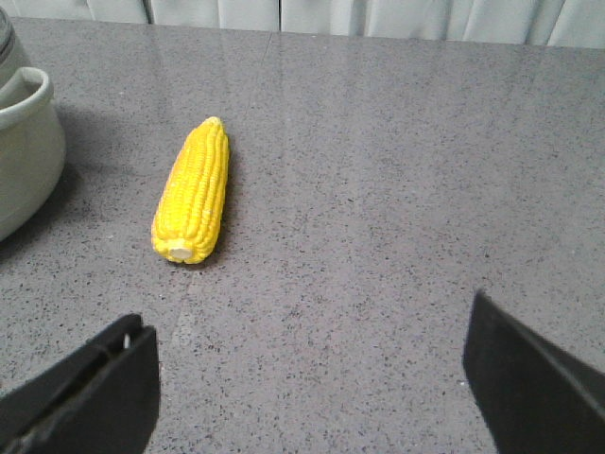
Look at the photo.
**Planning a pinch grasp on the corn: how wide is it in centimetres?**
around 4.7 cm

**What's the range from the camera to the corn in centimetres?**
around 34.8 cm

